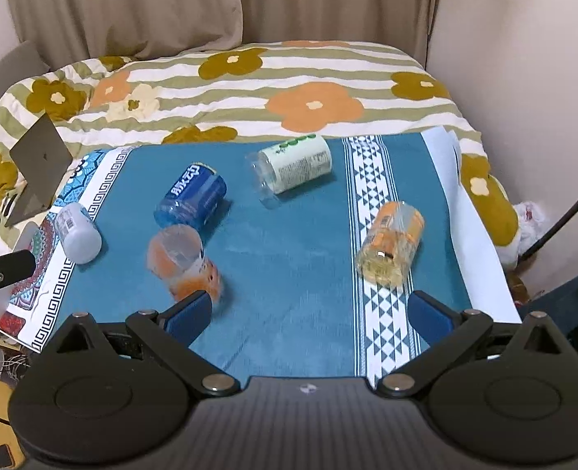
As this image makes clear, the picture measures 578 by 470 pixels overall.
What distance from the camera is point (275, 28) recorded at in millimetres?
1233

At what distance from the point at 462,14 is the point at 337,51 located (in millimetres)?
546

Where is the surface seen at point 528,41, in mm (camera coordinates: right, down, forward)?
(659, -536, 521)

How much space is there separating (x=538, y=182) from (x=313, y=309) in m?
0.76

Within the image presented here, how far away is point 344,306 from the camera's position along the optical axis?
0.32 metres

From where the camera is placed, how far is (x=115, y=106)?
99.2 centimetres

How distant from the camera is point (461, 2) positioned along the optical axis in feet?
2.53

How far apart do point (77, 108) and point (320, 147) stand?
4.114 ft

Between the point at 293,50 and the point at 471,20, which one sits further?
the point at 293,50

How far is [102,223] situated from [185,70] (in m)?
0.91

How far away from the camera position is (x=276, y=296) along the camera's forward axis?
0.34 meters

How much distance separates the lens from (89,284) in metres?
0.35

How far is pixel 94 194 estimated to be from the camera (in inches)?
17.78

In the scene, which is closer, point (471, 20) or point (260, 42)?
point (471, 20)

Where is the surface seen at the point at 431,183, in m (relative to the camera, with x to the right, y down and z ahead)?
(0.211, -0.075, 0.415)

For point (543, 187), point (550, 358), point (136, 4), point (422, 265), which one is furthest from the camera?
point (136, 4)

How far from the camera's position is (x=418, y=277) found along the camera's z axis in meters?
0.33

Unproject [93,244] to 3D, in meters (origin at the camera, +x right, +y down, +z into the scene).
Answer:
(-0.270, 0.015, 0.360)

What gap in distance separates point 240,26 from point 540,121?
118.2 cm

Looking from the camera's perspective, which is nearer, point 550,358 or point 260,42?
point 550,358

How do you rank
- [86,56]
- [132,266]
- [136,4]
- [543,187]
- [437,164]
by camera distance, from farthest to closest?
1. [86,56]
2. [136,4]
3. [543,187]
4. [437,164]
5. [132,266]

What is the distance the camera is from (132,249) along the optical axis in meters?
0.38

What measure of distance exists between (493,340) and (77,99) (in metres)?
1.55
